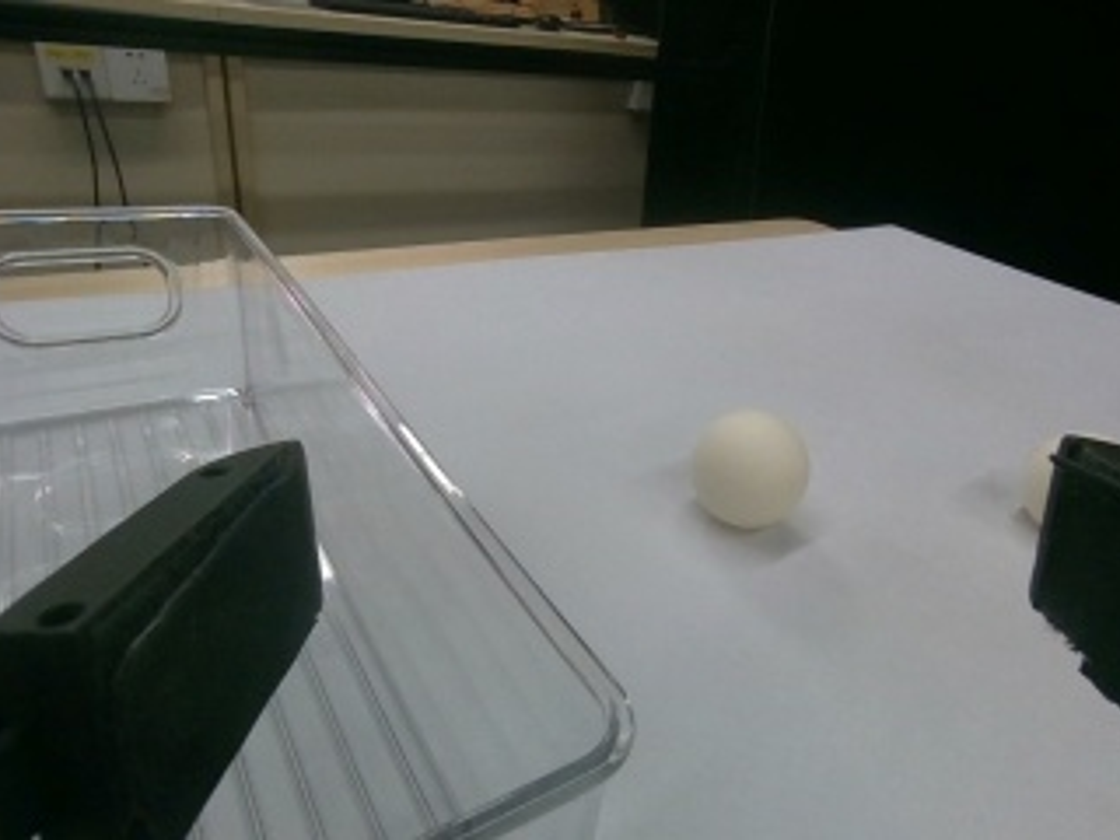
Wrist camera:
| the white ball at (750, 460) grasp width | 1.4 inches |
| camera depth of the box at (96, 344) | 10.5 inches |
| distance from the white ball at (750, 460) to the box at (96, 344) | 9.1 inches |
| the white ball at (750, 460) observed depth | 9.6 inches |
